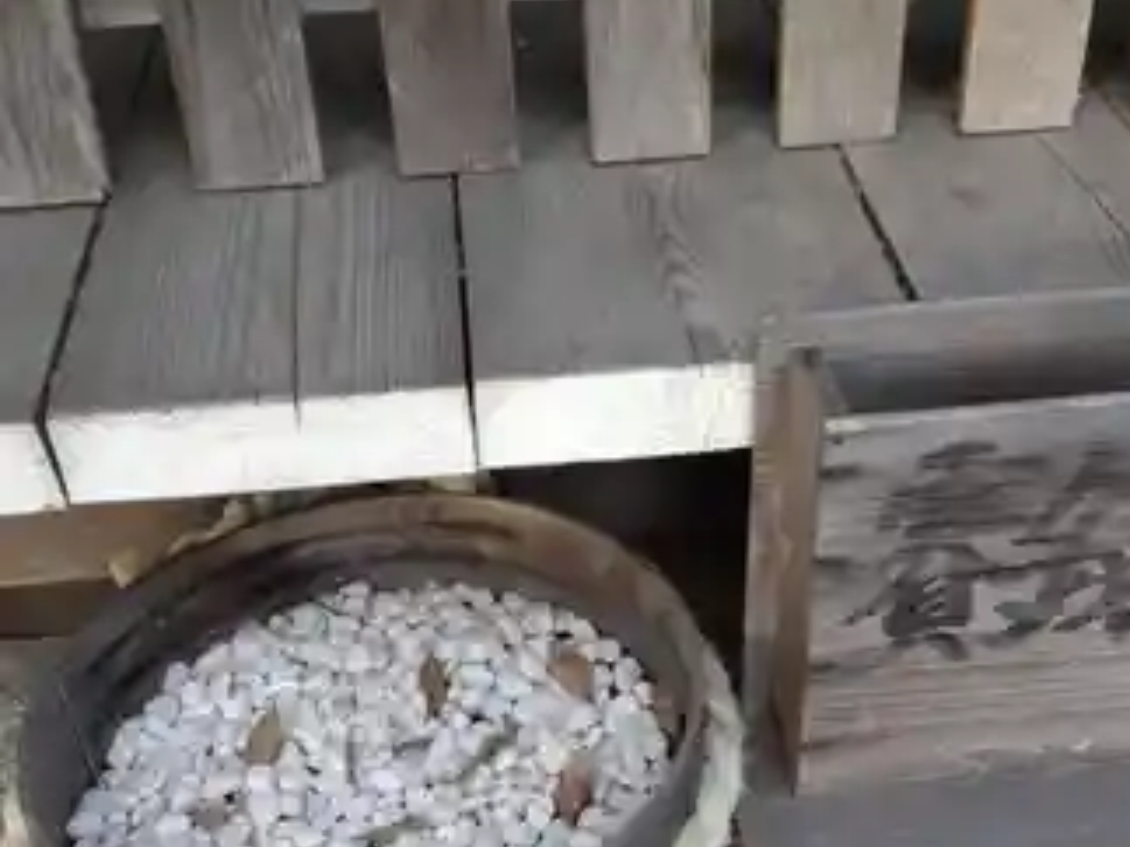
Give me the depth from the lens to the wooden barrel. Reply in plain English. The camera is 1.50 meters from the wooden barrel.
